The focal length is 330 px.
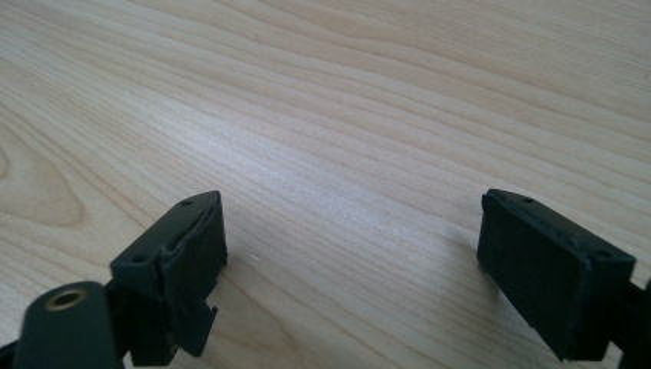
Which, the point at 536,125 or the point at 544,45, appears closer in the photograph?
the point at 536,125

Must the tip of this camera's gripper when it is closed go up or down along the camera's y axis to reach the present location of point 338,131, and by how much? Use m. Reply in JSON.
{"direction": "up", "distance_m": 0.027}

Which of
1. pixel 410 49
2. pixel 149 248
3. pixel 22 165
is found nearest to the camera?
pixel 149 248

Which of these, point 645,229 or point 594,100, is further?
point 594,100

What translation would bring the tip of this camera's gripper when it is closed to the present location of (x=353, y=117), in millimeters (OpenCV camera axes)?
(3, -33, 19)

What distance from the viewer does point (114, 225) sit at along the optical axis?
0.109 meters

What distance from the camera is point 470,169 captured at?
12.1cm

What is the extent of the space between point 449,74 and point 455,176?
0.167 ft

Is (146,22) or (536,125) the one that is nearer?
(536,125)

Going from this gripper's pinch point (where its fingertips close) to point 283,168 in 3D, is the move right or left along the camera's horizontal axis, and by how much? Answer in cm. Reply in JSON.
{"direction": "left", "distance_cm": 2.4}

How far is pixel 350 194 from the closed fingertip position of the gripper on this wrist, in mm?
4

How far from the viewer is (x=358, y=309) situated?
0.098 metres

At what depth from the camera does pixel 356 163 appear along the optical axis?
122 mm

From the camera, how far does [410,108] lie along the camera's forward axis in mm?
134

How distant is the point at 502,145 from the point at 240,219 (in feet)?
0.328

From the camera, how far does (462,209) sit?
113mm

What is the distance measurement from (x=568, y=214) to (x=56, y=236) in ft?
0.557

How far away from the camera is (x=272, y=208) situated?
0.370 ft

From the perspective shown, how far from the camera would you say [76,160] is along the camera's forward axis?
12.1 centimetres

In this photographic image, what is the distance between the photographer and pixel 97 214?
0.111 metres

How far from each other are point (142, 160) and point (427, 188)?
0.103 metres

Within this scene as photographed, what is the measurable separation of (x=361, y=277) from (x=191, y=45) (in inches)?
4.99

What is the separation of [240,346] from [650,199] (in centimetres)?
14.4

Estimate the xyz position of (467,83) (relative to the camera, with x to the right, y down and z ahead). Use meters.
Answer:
(0.060, -0.042, 0.141)

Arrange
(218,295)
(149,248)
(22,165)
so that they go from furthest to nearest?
1. (22,165)
2. (218,295)
3. (149,248)

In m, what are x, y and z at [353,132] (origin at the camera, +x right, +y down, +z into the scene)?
(0.011, -0.020, 0.128)

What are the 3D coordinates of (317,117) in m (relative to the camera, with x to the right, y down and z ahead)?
(-0.003, -0.026, 0.132)
